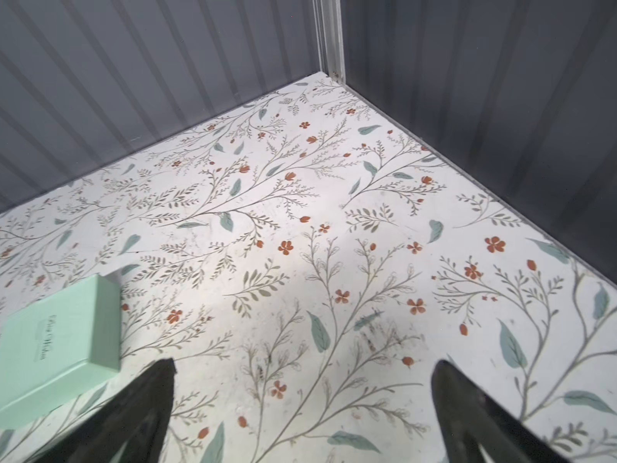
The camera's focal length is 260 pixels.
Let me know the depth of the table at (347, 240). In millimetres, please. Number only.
271
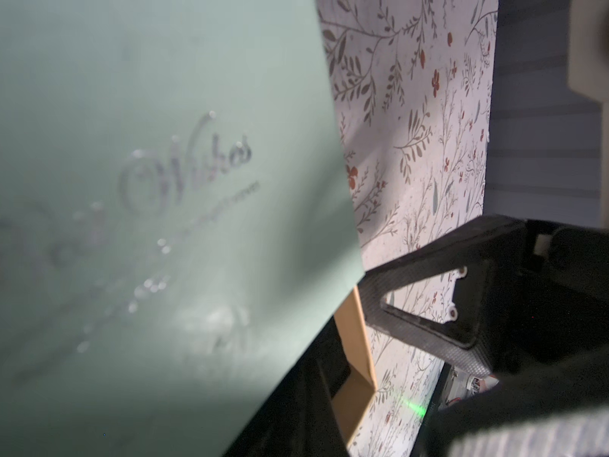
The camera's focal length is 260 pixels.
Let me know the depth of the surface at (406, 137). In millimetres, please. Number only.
172
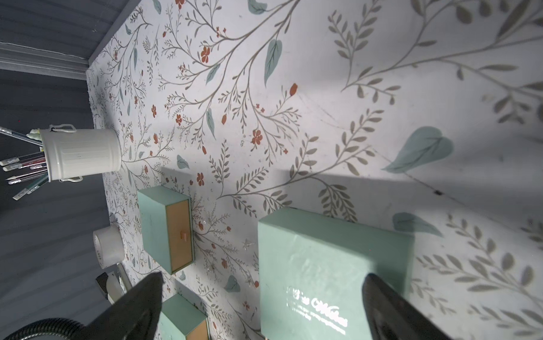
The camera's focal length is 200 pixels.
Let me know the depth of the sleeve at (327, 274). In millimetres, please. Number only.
118
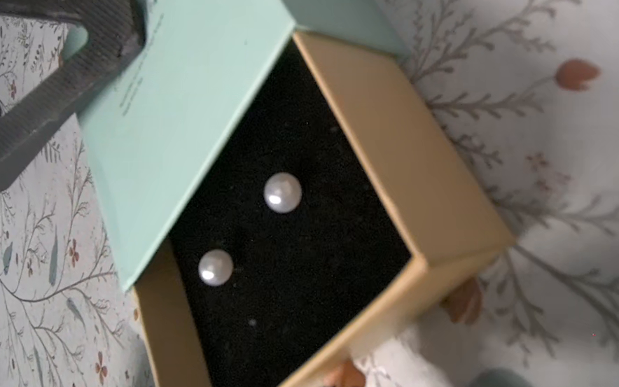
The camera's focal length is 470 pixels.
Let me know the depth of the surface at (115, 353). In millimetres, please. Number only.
233
